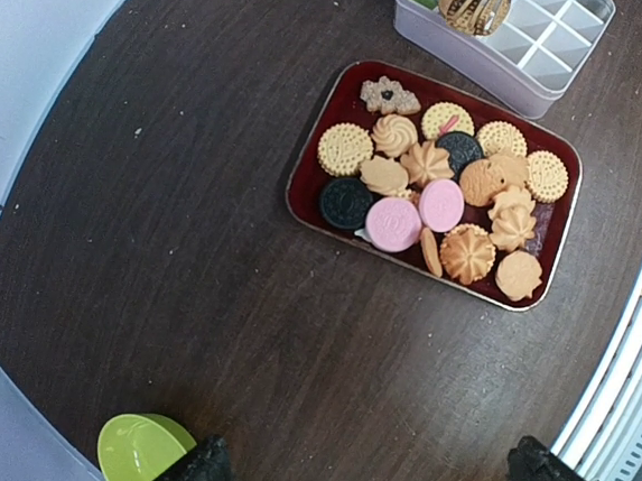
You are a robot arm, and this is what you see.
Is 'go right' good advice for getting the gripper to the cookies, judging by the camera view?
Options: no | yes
yes
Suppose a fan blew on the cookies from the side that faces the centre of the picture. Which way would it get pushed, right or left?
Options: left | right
right
